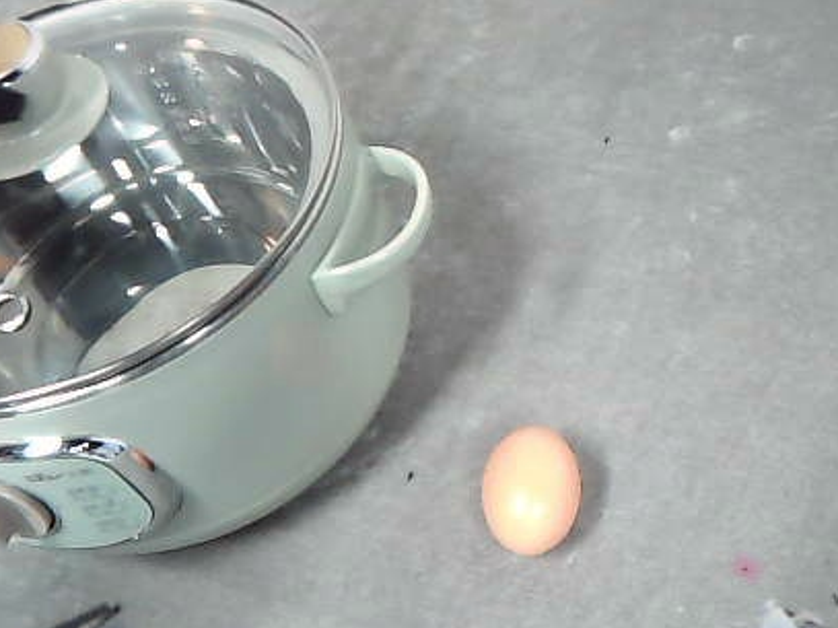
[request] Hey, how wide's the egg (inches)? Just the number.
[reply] 1.6
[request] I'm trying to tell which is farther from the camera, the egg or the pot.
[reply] pot
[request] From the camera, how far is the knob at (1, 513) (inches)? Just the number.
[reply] 14.4
